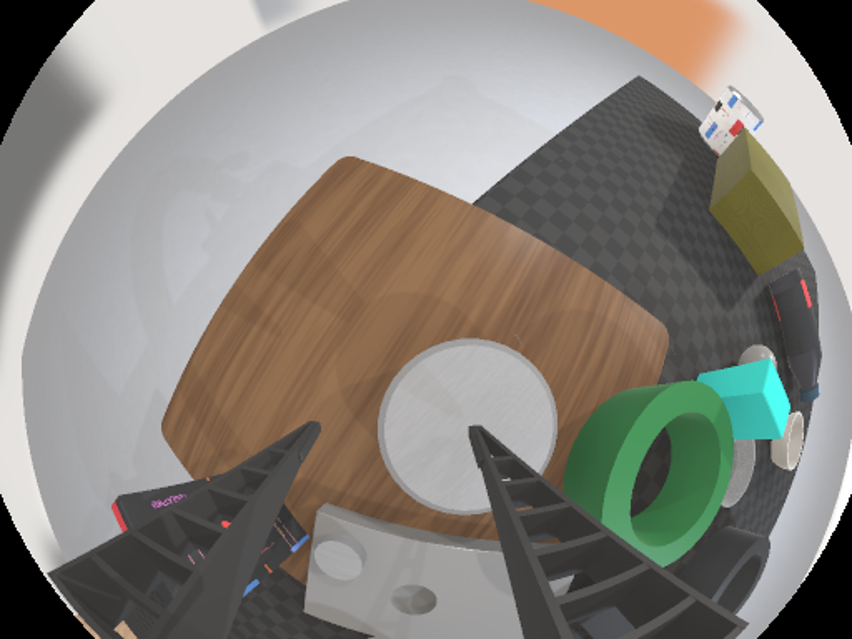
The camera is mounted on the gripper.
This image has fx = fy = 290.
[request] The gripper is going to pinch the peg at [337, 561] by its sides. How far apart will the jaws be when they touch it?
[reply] 2.7 centimeters
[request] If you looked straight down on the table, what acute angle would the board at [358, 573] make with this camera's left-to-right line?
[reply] 12°
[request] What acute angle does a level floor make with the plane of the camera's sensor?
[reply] 16°
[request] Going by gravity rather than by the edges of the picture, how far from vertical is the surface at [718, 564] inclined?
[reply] 0°
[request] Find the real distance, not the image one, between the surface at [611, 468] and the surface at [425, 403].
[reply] 9.2 centimeters
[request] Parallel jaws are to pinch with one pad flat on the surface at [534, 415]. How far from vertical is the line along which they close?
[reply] 0°
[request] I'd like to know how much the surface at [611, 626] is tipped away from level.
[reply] 0°
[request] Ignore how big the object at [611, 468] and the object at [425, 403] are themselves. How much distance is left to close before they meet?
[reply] 2.5 centimeters
